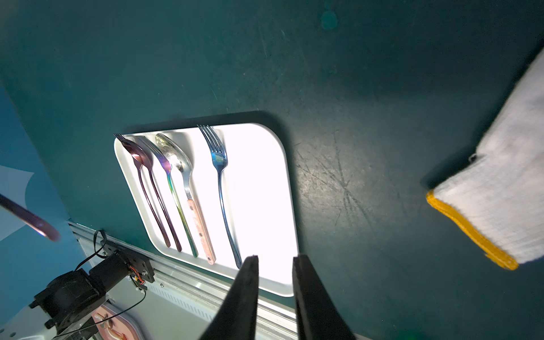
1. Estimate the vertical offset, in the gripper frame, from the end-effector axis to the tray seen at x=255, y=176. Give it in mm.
down by 22 millimeters
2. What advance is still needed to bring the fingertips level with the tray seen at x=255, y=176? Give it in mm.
131 millimeters
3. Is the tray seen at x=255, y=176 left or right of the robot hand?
left
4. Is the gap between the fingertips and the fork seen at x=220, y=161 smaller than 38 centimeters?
yes
